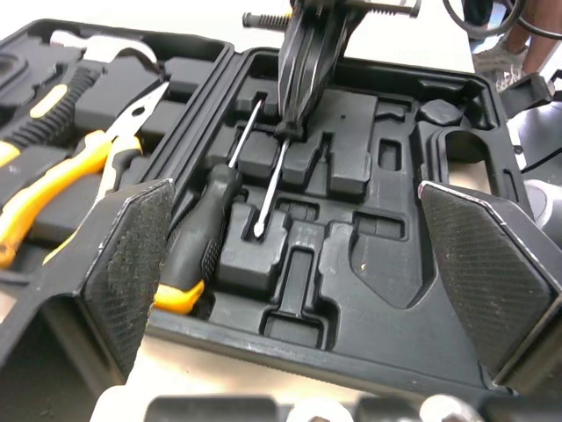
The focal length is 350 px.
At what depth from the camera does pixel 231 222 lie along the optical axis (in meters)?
0.173

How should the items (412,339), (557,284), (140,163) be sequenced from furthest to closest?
1. (140,163)
2. (412,339)
3. (557,284)

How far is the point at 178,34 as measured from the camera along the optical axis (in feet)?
0.890

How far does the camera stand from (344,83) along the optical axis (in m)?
0.270

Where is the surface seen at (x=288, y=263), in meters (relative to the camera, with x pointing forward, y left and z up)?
(0.172, -0.004, -0.026)

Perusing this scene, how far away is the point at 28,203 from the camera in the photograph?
17.2 cm

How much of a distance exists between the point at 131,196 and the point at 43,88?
215 millimetres

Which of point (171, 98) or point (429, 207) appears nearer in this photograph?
point (429, 207)

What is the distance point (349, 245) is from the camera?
0.169m

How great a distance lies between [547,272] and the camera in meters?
0.058

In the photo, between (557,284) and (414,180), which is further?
(414,180)

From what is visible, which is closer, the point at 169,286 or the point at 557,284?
the point at 557,284

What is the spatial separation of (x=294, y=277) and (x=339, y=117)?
0.117 m

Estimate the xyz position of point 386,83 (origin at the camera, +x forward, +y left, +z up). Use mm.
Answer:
(262, -82, 98)

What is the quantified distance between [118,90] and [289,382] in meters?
0.209

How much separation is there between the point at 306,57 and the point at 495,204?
165 mm

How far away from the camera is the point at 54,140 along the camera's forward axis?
0.212 m

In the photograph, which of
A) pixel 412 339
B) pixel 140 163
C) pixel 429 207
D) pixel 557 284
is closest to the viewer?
pixel 557 284

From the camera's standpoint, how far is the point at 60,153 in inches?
7.69

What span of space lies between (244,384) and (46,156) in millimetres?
164

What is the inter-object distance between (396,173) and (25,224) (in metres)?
0.210

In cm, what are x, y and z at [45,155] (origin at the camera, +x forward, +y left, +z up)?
(19.4, 13.4, 3.2)

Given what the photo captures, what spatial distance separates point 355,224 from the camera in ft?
0.642
